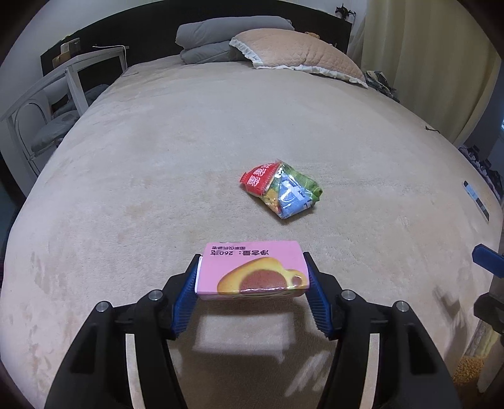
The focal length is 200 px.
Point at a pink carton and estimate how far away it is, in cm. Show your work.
Pixel: (256, 269)
Opposite edges: (197, 271), (307, 267)
Span in pixels = sqrt((307 - 197)^2 + (271 - 267)^2) = 110 px
True span ≈ 5.9 cm
Depth = focal length * true span / span in pixels = 200 * 5.9 / 110 = 10.7 cm
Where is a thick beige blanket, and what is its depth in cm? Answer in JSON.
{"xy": [134, 193], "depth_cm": 17.0}
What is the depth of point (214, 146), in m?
0.23
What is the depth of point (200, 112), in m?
0.30
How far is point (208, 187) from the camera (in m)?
0.18
